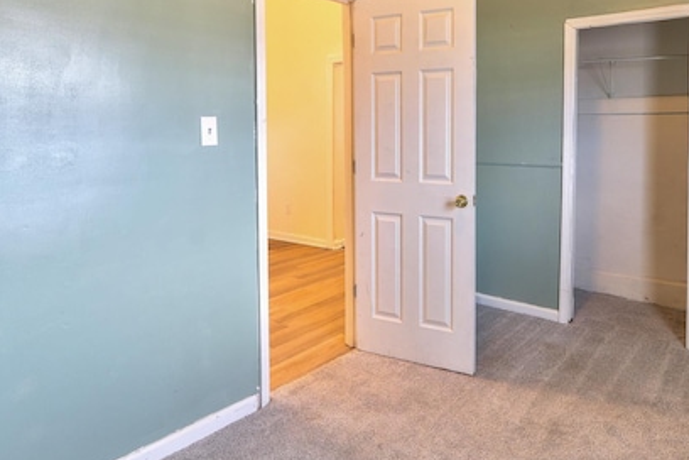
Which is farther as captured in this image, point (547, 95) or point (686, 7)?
point (547, 95)

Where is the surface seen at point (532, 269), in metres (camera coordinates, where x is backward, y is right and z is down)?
(-3.75, 1.32, 0.28)

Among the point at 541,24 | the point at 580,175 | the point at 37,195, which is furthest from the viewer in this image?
the point at 580,175

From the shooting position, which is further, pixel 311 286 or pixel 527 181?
pixel 311 286

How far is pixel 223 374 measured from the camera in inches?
99.8

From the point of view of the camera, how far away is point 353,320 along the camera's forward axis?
10.9 feet

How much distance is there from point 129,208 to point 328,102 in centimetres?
416

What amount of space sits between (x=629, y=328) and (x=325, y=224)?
11.6 feet

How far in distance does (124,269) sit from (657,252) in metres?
3.67

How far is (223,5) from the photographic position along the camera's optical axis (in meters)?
2.35

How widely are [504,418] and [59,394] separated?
175 centimetres

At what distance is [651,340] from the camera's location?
10.7ft

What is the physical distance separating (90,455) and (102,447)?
0.04 meters

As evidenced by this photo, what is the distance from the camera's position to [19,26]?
1811 mm

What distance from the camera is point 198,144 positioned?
2327mm

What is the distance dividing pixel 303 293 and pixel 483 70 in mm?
2223

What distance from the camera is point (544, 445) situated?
86.9 inches

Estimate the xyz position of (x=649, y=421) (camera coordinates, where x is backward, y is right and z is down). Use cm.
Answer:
(-233, 134, 84)

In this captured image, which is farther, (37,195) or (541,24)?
(541,24)

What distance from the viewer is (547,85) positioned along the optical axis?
11.4 feet

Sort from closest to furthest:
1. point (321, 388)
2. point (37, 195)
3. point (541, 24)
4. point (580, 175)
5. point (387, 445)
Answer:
1. point (37, 195)
2. point (387, 445)
3. point (321, 388)
4. point (541, 24)
5. point (580, 175)

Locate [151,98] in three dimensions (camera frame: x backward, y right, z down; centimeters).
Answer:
(-215, -72, -50)

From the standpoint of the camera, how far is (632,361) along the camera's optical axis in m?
2.98
